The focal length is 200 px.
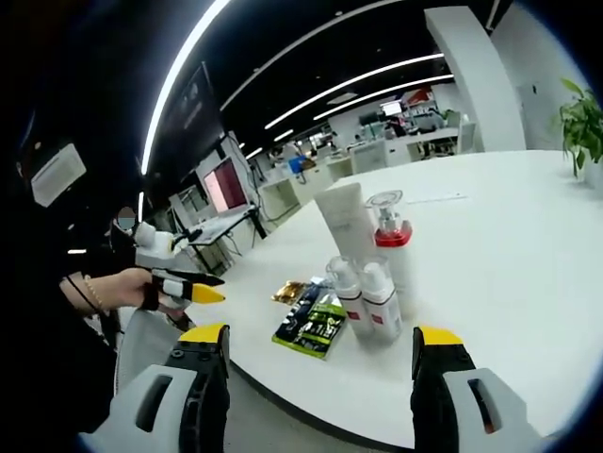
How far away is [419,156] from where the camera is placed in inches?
91.88

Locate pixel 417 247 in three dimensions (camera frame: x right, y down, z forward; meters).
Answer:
(0.207, 0.024, 0.356)

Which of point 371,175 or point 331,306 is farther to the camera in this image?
point 371,175

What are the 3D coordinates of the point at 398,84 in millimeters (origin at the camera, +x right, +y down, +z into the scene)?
(2253, -4032, 3803)

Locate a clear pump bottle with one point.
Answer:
[390, 241]

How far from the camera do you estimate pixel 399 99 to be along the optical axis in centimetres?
410.3

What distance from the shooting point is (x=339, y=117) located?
497.5 cm

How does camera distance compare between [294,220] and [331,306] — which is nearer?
[331,306]

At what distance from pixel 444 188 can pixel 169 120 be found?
4.276 feet

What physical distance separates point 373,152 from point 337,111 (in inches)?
161.11

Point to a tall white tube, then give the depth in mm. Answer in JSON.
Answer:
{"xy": [345, 222], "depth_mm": 222}

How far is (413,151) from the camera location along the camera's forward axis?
2.157 metres

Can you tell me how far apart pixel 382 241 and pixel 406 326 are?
128 millimetres

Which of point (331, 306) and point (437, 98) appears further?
point (437, 98)

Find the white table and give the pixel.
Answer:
(509,245)

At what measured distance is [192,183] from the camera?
13.191 ft

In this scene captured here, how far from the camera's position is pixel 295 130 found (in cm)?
516.1

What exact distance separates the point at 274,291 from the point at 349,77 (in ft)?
16.599

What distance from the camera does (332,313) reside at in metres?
0.298

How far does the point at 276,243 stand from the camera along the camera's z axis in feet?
2.292
